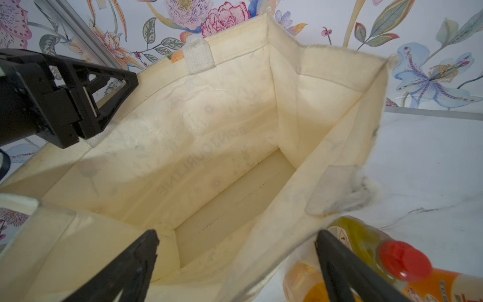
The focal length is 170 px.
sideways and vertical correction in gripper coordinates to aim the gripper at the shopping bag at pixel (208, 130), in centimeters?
To line the gripper up with the shopping bag at pixel (208, 130) in its own frame, it should move 5.0 cm left and 2.4 cm down.

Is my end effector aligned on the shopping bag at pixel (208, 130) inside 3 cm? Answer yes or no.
no

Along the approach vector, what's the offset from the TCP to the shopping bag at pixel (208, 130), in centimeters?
21.1 cm more.

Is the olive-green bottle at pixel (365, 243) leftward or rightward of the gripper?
I'm going with right.

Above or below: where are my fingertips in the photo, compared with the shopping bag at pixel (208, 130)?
The fingertips appear below the shopping bag at pixel (208, 130) in the photo.

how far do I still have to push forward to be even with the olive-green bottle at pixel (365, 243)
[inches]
The olive-green bottle at pixel (365, 243): 2.4 in.

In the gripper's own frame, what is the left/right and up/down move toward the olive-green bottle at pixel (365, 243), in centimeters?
It's 14.5 cm right and 9.0 cm down in the gripper's frame.

